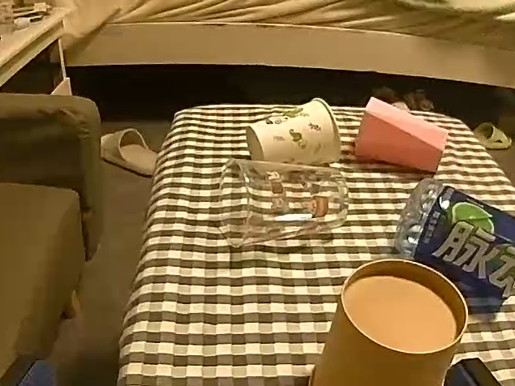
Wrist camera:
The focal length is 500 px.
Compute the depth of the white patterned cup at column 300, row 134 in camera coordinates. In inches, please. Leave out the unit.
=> 19.4
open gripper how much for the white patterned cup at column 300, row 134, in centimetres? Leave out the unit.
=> 5.8
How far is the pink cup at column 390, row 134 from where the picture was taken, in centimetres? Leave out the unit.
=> 52.0
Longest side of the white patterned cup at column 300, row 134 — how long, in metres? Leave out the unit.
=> 0.094
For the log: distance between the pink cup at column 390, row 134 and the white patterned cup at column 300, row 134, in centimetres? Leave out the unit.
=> 10.6
